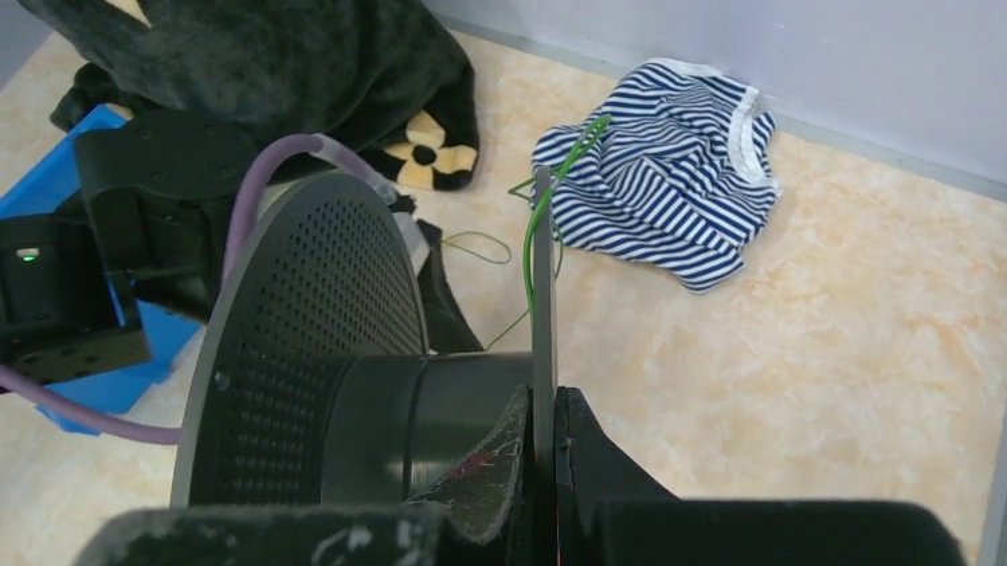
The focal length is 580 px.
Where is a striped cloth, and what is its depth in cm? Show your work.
Location: (662, 203)
Opposite edges: (558, 127), (772, 204)
Apparent size = √((772 − 558)² + (204 − 127)²) = 227 px
Real size ≈ 21.7 cm
Depth = focal length × real size ÷ apparent size = 580 × 21.7 ÷ 227 = 55.4 cm
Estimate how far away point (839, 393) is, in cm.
51.0
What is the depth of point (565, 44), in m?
0.65
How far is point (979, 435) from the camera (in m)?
0.49
